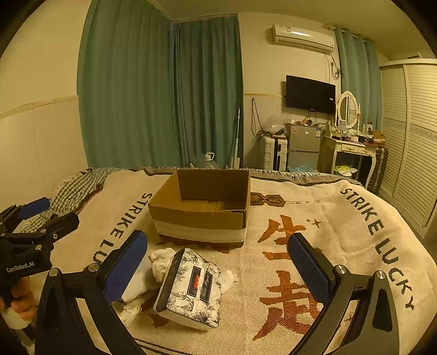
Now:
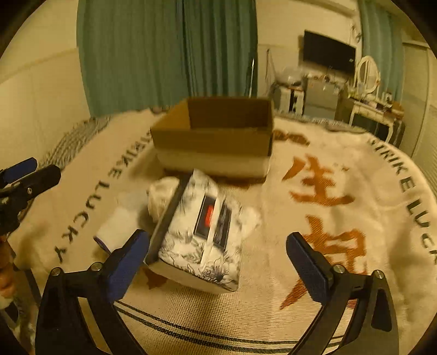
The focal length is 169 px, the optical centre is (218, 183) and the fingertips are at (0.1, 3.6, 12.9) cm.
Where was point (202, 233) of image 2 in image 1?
[192, 293]
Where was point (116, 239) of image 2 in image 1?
[128, 294]
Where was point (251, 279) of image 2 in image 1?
[230, 320]
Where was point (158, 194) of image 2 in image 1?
[160, 262]
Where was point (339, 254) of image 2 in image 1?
[303, 298]
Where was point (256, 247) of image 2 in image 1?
[234, 298]
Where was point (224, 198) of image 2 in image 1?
[207, 267]
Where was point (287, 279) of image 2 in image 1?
[258, 319]
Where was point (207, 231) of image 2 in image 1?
[195, 291]
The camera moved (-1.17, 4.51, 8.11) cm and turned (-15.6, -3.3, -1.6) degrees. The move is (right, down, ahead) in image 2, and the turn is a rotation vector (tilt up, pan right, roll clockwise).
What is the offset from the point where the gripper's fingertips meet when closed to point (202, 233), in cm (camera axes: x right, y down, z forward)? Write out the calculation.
In image 1: (192, 293)
Lens distortion: too large to triangulate
Estimated depth ≈ 13.7 cm
Right of the camera = (x - centre x) × depth / focal length = (202 - 218) × 13.7 / 169 = -1.3 cm
Down from the camera = (y - centre y) × depth / focal length = (233 - 183) × 13.7 / 169 = 4.1 cm
Offset = (right, down, depth) - fingertips = (-1.3, 4.1, 13.7) - (0.1, 3.6, 12.9) = (-1.4, 0.5, 0.8) cm
Between the fingers? maybe
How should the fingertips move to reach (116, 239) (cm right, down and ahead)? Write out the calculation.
In image 1: (128, 294)
Lens distortion: too large to triangulate
Estimated depth ≈ 17.9 cm
Right of the camera ≈ -13.1 cm
Down from the camera ≈ 7.2 cm
Offset = (right, down, depth) - fingertips = (-13.1, 7.2, 17.9) - (0.1, 3.6, 12.9) = (-13.2, 3.6, 5.0) cm
Between the fingers? no
